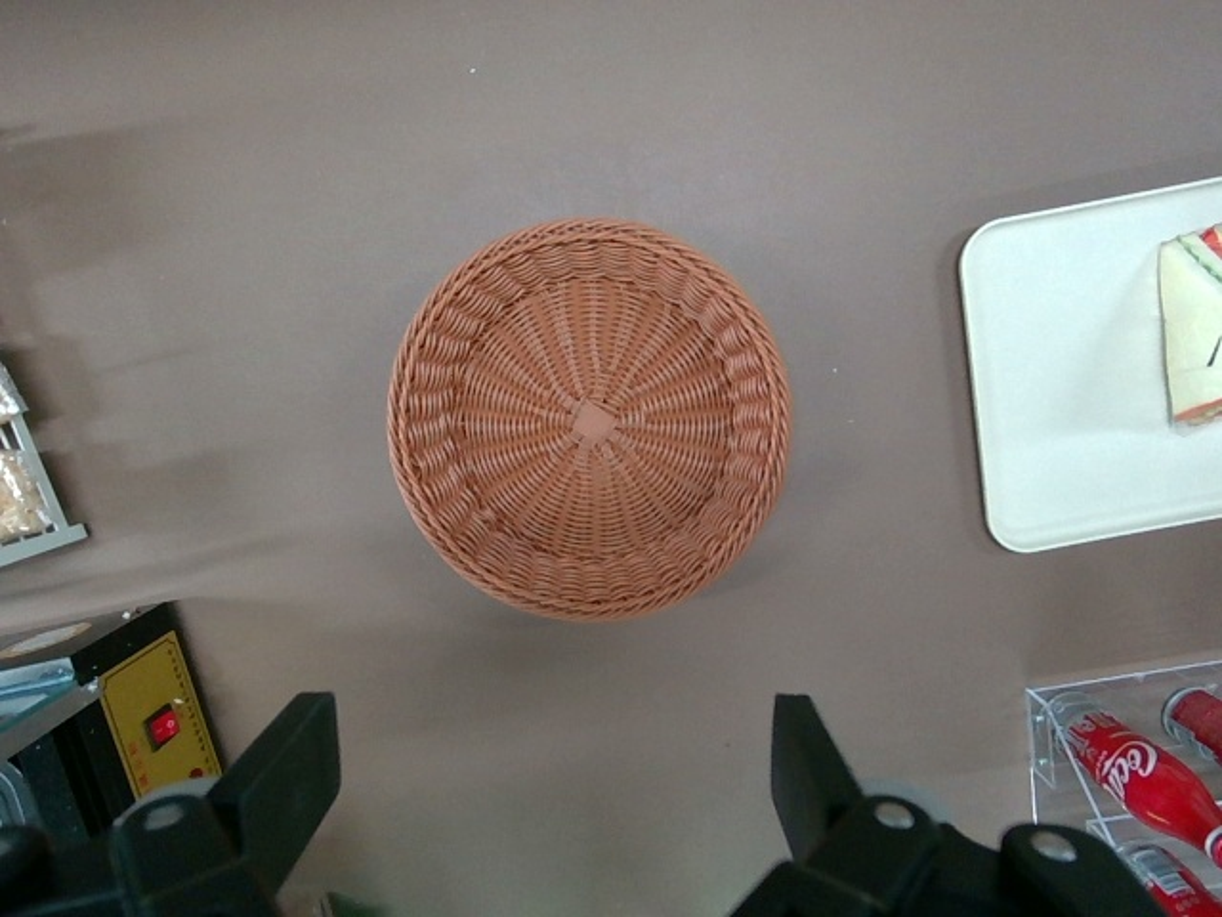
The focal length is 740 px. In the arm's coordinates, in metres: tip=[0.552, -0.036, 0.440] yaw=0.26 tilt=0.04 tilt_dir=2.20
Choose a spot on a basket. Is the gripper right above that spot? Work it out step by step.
Basket: at (590, 415)
Where the gripper would land: (605, 464)
Offset right in the picture ~ -0.010 m
Offset up in the picture ~ 0.039 m
Picture right, in the arm's axes = (cos(yaw), sin(yaw)) = (cos(0.26), sin(0.26)) = (0.966, 0.257)
Picture up, in the arm's axes = (-sin(yaw), cos(yaw)) = (-0.257, 0.966)
Move = offset right * picture right + offset up * picture up = -0.010 * (0.966, 0.257) + 0.039 * (-0.257, 0.966) = (-0.020, 0.035) m
Target = tip + move = (0.552, -0.036) + (-0.020, 0.035) = (0.532, -0.001) m
Distance to move = sqrt((-0.020)**2 + 0.035**2) = 0.040 m
Lined up (within 0.02 m)? 0.040 >= 0.02, so no
